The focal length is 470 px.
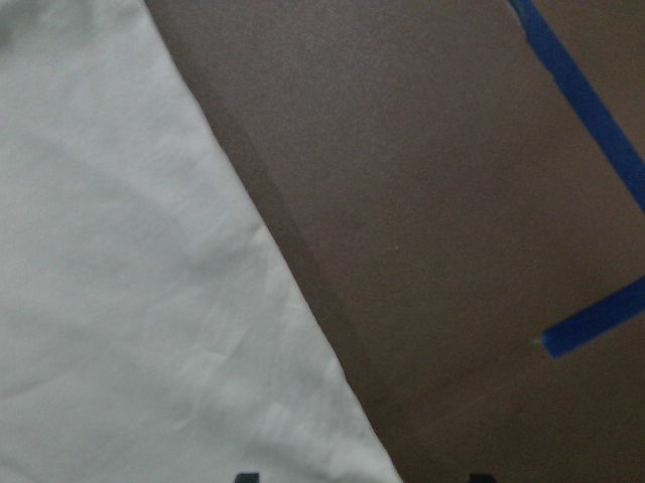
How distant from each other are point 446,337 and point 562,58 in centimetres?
11.3

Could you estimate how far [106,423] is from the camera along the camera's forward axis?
17.6 centimetres

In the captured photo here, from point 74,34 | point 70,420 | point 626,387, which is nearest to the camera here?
point 626,387

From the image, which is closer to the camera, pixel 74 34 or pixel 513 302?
pixel 513 302

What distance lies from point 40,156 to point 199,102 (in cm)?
7.1

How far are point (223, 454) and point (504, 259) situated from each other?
0.406 ft

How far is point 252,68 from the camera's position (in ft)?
0.622

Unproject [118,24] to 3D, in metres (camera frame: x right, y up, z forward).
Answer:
(-0.088, 0.092, 0.199)

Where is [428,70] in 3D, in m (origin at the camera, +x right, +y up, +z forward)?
(0.041, 0.066, 0.181)

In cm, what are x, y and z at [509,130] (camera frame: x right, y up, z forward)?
(6.9, 4.1, 17.4)

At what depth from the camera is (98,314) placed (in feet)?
0.597

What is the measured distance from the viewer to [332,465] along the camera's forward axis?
163 millimetres

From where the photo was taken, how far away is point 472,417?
16.2 cm

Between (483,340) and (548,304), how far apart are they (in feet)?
0.086

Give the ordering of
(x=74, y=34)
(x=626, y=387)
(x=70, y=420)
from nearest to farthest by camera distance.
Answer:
(x=626, y=387) → (x=70, y=420) → (x=74, y=34)

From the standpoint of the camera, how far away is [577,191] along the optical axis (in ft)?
0.550

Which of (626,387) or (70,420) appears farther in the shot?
(70,420)

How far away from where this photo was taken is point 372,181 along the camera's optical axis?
0.582ft

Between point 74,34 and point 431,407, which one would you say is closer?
point 431,407

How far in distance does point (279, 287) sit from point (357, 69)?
0.091 m

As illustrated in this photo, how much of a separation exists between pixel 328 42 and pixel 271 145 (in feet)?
0.156

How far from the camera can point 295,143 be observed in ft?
0.601

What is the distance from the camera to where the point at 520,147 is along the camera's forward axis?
0.565 ft
